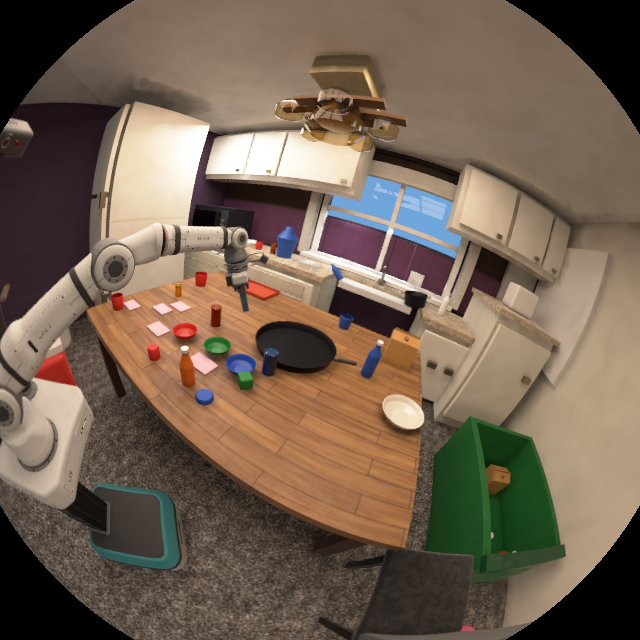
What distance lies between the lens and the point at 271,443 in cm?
67.6

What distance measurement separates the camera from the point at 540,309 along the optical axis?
1675 mm

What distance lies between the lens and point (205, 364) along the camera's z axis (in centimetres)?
90.8

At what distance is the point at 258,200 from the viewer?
3.131m

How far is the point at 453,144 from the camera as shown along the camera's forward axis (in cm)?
138.6

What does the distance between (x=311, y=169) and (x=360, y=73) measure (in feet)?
4.758

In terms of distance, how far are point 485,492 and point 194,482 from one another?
1.727 metres

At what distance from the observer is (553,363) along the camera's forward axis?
4.073 feet

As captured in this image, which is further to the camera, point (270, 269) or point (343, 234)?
point (343, 234)

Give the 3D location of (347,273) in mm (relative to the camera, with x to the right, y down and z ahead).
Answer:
(337, -570, 2680)

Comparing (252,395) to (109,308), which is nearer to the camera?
(252,395)

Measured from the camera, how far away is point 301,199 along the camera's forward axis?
9.463 ft

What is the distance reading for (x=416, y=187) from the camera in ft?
6.901

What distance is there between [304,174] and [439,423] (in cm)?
311.6

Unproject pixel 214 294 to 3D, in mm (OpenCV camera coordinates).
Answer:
(-823, -199, 1599)

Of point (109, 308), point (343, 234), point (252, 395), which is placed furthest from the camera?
point (343, 234)

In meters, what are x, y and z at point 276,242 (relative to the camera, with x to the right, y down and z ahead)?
(-0.652, -1.162, 3.163)

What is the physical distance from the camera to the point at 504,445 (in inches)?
48.40

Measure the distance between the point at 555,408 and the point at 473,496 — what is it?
125.2 centimetres

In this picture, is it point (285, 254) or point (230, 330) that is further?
point (285, 254)

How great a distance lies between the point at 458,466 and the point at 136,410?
2.434m

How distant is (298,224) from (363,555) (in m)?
3.548

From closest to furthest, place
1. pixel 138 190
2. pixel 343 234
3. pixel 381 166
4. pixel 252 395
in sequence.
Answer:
pixel 252 395
pixel 138 190
pixel 381 166
pixel 343 234
